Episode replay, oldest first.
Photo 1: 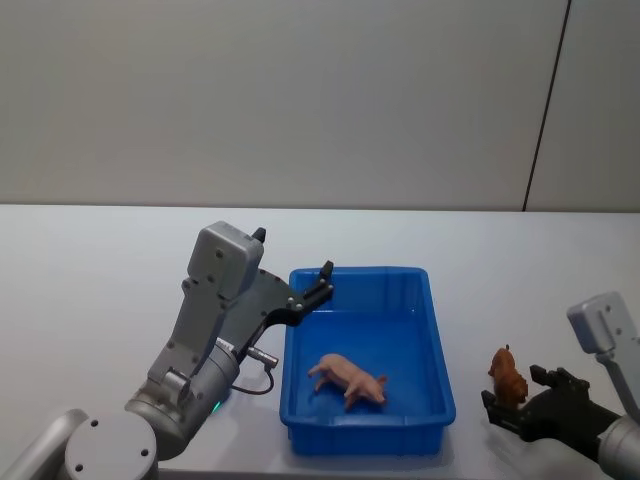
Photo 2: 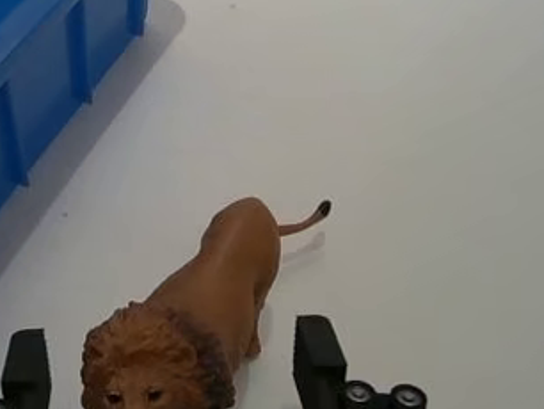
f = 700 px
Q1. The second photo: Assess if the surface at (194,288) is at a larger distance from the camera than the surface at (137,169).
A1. No

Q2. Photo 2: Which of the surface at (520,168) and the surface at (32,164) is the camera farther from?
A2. The surface at (520,168)

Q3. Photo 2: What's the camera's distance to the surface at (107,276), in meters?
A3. 0.224 m

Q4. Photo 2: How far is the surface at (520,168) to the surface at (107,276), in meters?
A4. 0.167 m

